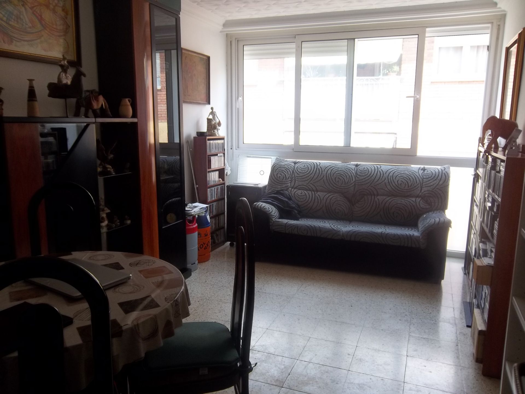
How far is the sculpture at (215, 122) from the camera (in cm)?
462.0
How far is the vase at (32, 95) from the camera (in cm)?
239.5
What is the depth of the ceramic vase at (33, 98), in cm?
239.5
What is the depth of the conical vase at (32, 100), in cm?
239.5
